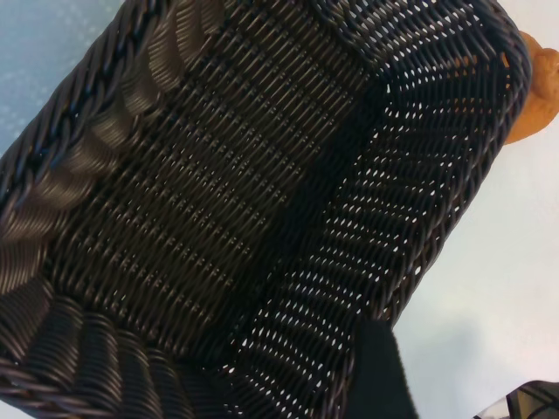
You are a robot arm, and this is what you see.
Point to the basket, then give the depth in inches. Not visible? Then just say unknown.
Answer:
(219, 201), 11.8 inches
So how far away from us is point (361, 69) in this picture? Report lengths in inches.
Answer:
13.1 inches.
How far back from the lens is point (255, 61)? Report lengths in inches.
Answer:
11.8 inches.
